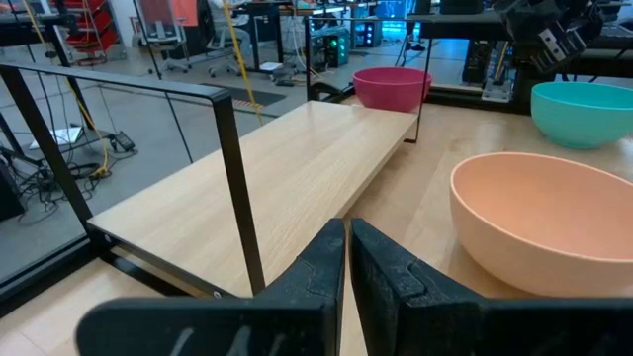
how far ahead along the gripper direction is the orange bowl at column 544, row 227
Give it in centimeters. No need to be exact.
Answer: ~18 cm
Left or right of the gripper: the orange bowl at column 544, row 227?
Answer: right
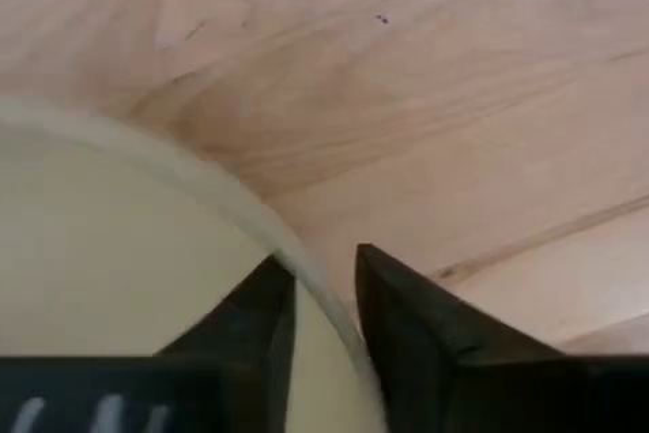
how far ahead along the gripper direction is the pale yellow bowl at column 53, row 256
Give it in centimeters. No need to be exact.
Answer: ~3 cm
Left or right of the gripper: the pale yellow bowl at column 53, row 256?
Answer: left
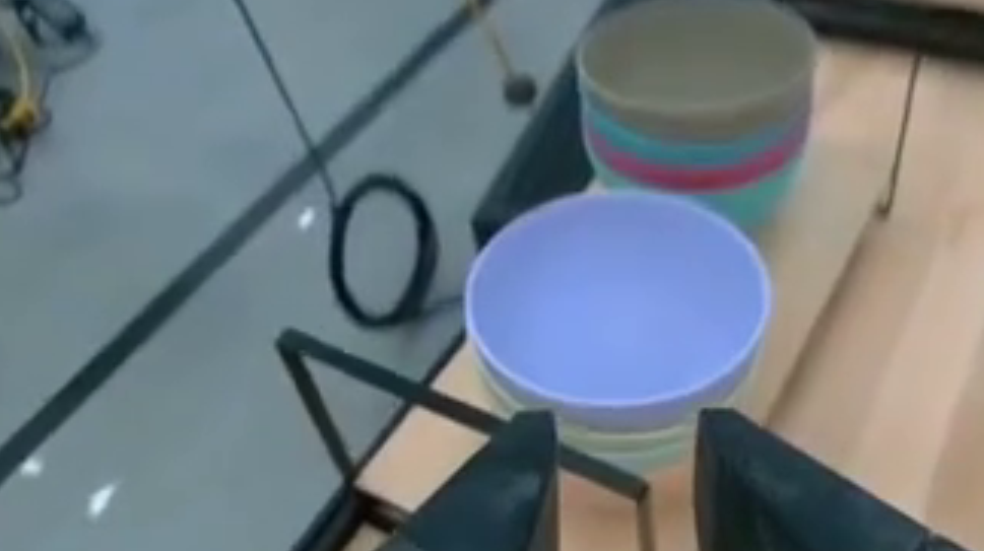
how far ahead along the gripper direction is the lavender bowl at column 622, row 308
Give it in centimeters. No need to be exact.
Answer: ~37 cm
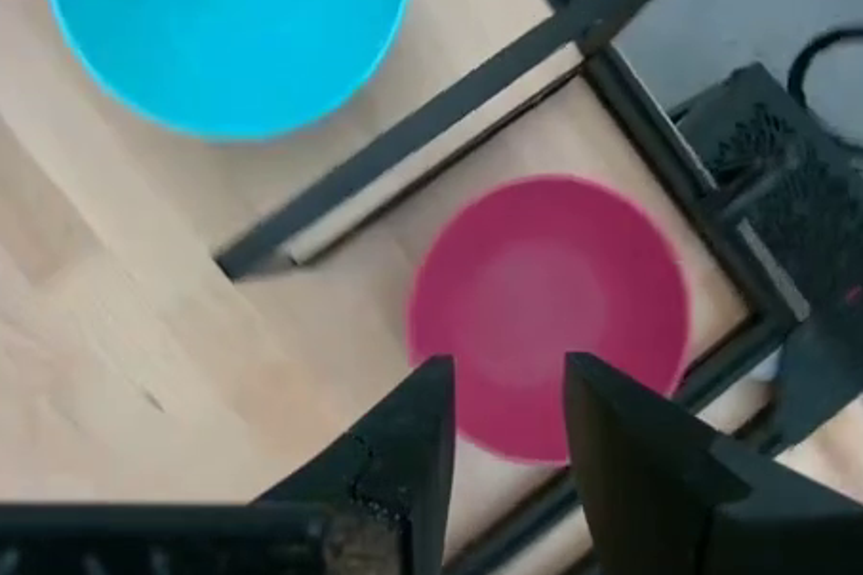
how far ahead along the gripper direction is the magenta bowl at column 549, row 313
Give it in centimeters. No need to be exact.
Answer: ~23 cm
